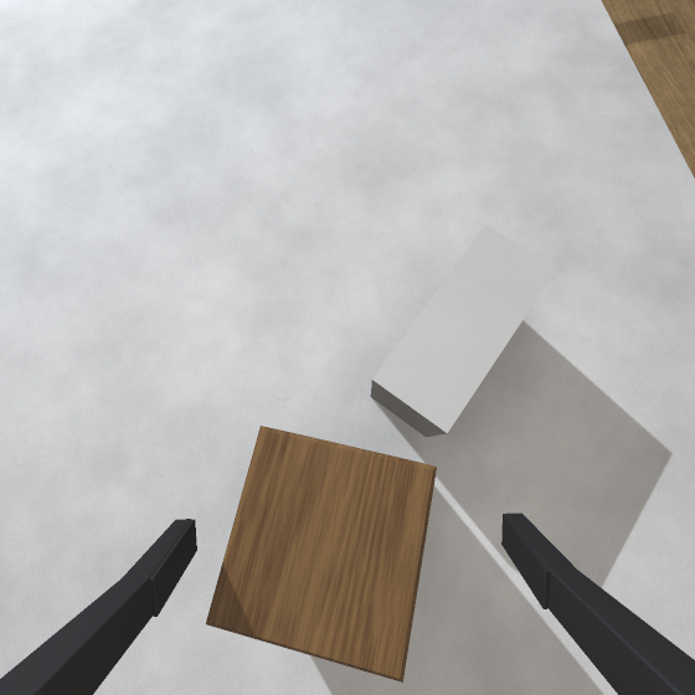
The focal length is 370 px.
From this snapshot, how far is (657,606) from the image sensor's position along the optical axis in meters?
0.156

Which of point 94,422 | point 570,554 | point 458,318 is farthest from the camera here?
point 94,422

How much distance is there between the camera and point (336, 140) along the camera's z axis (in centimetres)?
22.6

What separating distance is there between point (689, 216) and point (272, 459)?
0.813 feet

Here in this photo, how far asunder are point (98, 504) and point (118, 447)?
27mm

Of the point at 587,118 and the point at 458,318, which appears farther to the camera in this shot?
the point at 587,118

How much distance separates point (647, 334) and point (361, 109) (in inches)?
8.01

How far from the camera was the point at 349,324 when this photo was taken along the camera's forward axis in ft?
0.640

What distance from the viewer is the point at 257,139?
0.752 ft

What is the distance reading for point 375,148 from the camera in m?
0.223

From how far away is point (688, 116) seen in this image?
1309 mm

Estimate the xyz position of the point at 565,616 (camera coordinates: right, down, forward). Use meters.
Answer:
(0.050, 0.062, 0.086)

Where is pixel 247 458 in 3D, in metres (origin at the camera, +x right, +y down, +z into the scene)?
(-0.048, 0.053, 0.180)

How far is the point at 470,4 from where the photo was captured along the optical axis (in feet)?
0.819

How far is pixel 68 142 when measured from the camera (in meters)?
0.236

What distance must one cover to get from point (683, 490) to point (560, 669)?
93 millimetres

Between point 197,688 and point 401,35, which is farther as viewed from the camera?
point 401,35
